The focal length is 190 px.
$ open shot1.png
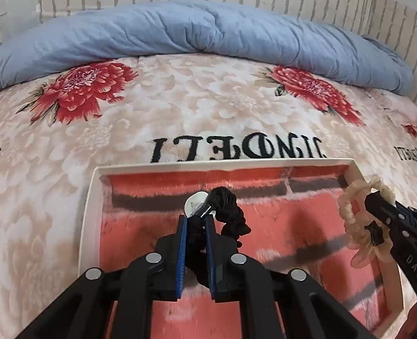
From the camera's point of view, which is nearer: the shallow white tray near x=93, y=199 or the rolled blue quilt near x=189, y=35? the shallow white tray
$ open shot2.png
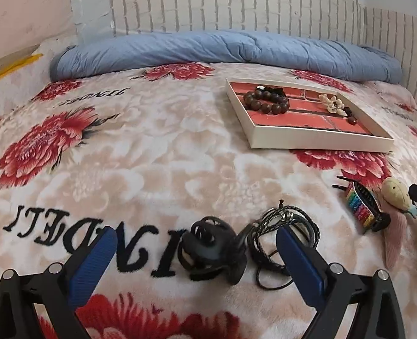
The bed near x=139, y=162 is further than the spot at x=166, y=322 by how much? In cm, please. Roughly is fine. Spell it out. thirteen centimetres
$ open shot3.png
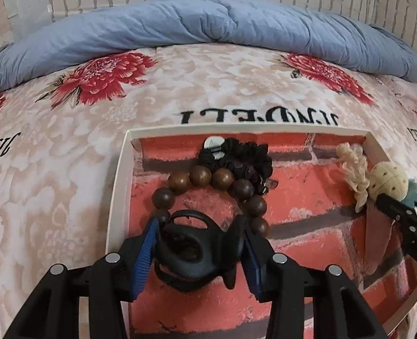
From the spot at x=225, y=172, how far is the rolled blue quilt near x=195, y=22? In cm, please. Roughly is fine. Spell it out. forty-six centimetres
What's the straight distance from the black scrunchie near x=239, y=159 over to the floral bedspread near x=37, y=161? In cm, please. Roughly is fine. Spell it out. twenty-six centimetres
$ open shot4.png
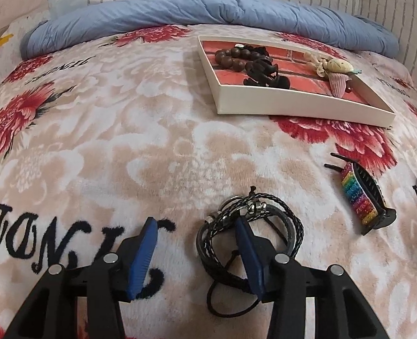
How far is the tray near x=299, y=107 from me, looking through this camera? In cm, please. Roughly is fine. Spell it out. twenty centimetres
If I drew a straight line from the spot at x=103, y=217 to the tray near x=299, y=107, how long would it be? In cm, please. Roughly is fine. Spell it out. twenty-two centimetres
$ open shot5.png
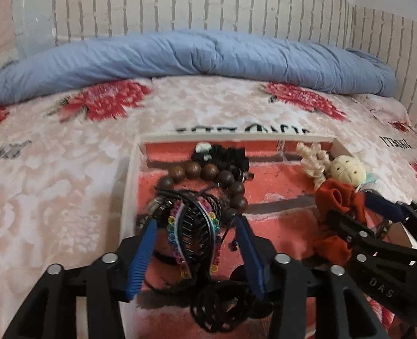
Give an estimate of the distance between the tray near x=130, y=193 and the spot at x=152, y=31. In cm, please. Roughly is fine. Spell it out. ninety-five centimetres
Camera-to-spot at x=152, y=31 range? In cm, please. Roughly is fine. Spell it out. seventy-seven centimetres
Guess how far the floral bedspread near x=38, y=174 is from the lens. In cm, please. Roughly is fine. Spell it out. twenty-one centimetres
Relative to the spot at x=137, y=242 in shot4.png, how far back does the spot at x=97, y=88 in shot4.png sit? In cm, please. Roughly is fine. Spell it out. sixteen centimetres
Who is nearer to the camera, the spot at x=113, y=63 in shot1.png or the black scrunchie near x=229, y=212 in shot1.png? the black scrunchie near x=229, y=212 in shot1.png
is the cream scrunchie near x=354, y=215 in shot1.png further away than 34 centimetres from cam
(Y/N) N
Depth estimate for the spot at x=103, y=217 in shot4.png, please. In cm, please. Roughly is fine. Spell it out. twelve centimetres
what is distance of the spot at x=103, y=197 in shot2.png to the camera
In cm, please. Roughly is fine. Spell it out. nineteen centimetres
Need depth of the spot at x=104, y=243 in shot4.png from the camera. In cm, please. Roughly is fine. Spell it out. eleven centimetres
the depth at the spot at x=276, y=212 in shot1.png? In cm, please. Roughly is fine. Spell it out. twenty centimetres
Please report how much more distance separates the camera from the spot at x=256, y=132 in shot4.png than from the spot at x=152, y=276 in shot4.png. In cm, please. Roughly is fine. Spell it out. nine centimetres
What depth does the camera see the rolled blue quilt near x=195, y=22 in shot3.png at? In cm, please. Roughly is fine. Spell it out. forty-one centimetres
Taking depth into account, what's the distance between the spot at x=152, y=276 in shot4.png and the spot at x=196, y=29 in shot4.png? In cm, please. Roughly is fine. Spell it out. sixty-seven centimetres
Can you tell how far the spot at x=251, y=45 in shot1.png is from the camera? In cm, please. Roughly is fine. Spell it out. forty-four centimetres
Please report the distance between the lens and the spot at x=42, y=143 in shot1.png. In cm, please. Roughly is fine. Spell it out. twenty-two centimetres
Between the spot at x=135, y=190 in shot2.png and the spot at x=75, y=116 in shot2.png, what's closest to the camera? the spot at x=135, y=190 in shot2.png
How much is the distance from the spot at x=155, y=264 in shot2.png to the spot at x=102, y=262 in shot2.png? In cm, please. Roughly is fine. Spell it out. seven centimetres
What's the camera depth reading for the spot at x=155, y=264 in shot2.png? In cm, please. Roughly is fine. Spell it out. fourteen centimetres
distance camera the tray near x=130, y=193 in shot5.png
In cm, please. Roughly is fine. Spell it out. seventeen centimetres
